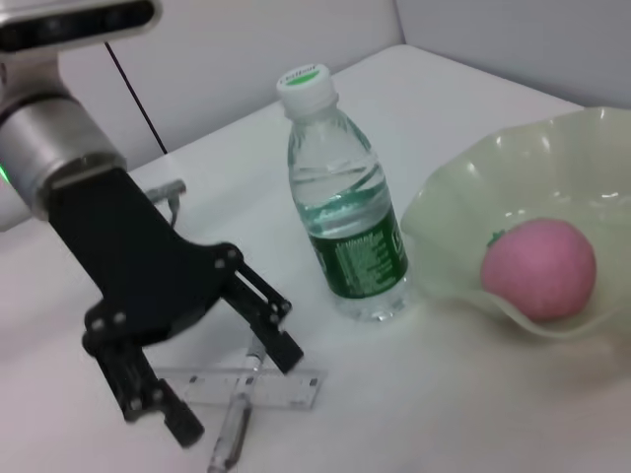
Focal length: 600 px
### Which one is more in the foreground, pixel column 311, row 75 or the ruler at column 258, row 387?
pixel column 311, row 75

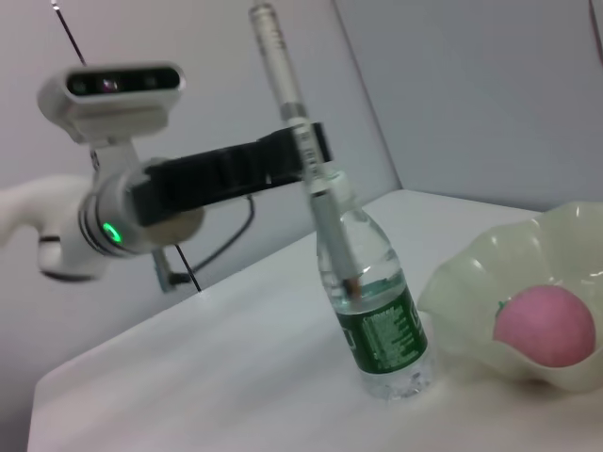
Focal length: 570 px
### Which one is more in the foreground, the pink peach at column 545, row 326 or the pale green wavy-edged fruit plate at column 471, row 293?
the pink peach

